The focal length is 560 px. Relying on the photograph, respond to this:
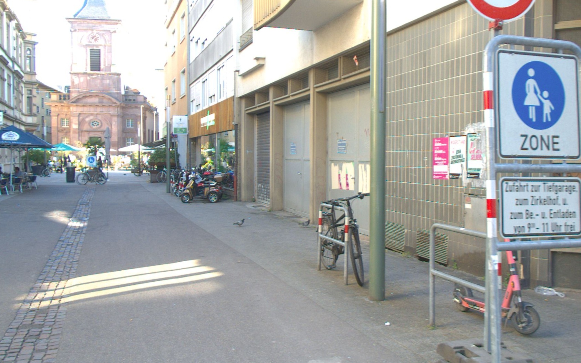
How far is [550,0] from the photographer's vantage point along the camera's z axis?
135 inches

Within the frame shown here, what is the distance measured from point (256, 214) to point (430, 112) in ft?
28.4

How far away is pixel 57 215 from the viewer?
56.2ft

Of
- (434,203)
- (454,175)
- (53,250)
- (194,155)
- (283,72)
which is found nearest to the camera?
(454,175)

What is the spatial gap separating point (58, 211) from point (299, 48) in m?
9.69

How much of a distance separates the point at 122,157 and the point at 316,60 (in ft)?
219

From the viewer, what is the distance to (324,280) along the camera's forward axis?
735cm

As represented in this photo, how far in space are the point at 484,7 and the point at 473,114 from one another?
4416 mm

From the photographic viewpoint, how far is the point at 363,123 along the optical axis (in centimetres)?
1187

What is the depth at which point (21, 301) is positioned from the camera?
21.4 ft

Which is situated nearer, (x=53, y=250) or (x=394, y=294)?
(x=394, y=294)

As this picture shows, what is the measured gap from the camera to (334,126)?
13.4 metres

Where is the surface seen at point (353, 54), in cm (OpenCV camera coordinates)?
(131, -251, 1151)

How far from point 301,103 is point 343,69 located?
12.6 ft

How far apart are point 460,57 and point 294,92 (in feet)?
25.6

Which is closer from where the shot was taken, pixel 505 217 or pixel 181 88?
pixel 505 217

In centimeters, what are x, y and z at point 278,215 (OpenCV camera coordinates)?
(-32, 92, 1565)

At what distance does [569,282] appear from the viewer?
21.6 feet

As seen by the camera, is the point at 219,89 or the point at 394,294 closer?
the point at 394,294

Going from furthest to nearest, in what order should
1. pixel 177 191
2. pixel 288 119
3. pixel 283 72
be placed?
1. pixel 177 191
2. pixel 288 119
3. pixel 283 72

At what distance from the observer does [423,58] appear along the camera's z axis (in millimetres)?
8721

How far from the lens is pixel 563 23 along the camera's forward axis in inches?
255

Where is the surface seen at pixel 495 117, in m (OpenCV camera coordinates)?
(1.03, -0.31, 2.77)
